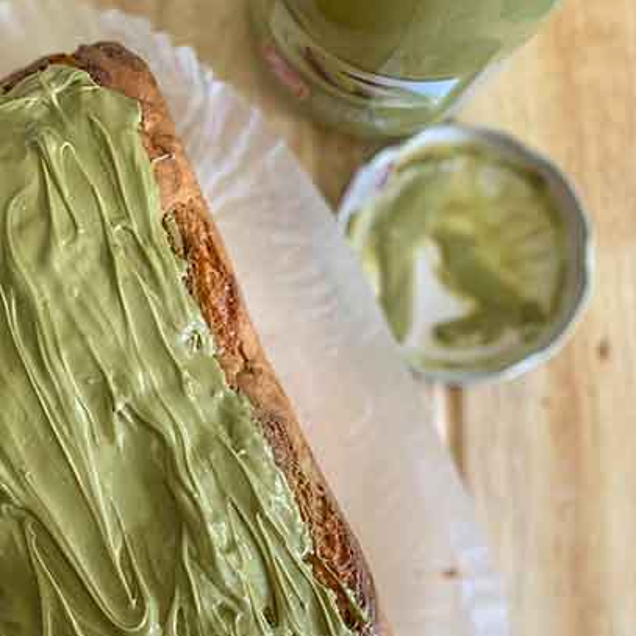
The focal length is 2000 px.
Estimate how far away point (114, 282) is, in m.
0.481
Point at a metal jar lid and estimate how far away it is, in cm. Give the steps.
Pixel: (569, 246)
Edge pixels: (428, 130), (553, 352)
Span in pixels = √((553 - 428)² + (352 - 130)²) = 255 px
Physical span ≈ 7.1 cm
Depth = focal length × physical span / span in pixels = 2000 × 7.1 / 255 = 55.7 cm
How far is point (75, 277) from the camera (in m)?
0.481
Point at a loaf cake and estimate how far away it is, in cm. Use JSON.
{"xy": [105, 449], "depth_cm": 47.9}
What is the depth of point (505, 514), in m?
0.561
